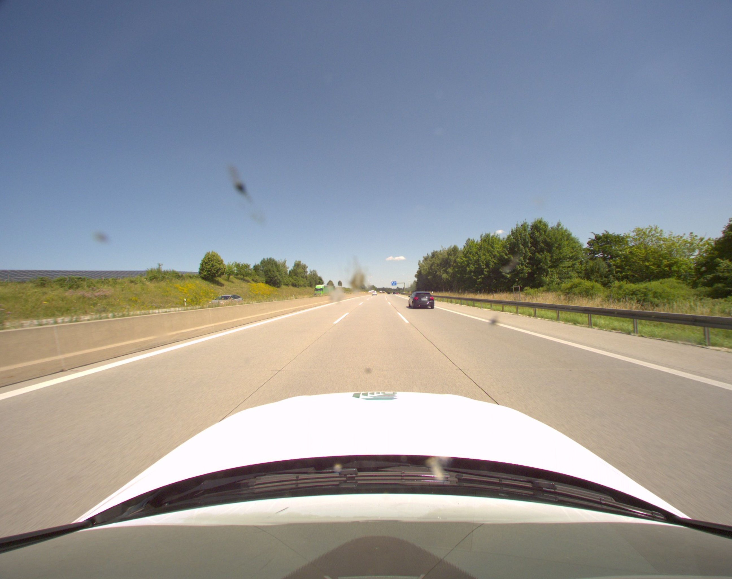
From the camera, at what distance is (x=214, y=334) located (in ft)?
32.4

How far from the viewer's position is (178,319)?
877cm

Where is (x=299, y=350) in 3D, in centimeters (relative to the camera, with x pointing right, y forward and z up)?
(-184, 704, -159)

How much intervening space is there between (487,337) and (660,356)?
3739 millimetres

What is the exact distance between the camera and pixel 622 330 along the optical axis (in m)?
10.3

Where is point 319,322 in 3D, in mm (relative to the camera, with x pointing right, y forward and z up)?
(-2522, 13341, -1673)

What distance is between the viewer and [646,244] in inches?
1428

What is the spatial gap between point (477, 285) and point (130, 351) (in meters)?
48.5

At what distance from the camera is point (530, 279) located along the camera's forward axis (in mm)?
39766

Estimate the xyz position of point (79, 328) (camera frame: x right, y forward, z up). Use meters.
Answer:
(-6.26, 5.89, -0.87)

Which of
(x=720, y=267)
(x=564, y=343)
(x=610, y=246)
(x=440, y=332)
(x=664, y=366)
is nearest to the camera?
(x=664, y=366)

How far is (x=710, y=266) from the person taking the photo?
26.0m

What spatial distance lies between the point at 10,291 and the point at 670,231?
71365 millimetres

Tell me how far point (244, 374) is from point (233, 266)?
7182 centimetres

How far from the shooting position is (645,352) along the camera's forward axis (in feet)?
21.2

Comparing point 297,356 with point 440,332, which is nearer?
point 297,356

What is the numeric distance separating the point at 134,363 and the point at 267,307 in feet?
33.1

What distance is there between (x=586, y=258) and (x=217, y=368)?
4994 centimetres

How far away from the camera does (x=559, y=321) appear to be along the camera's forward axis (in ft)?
41.5

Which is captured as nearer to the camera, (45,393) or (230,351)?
(45,393)

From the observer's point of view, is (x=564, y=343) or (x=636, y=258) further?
(x=636, y=258)

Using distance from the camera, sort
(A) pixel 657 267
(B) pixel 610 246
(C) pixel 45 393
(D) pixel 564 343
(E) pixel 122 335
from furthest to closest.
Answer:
(B) pixel 610 246, (A) pixel 657 267, (D) pixel 564 343, (E) pixel 122 335, (C) pixel 45 393

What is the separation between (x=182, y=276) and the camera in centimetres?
5309
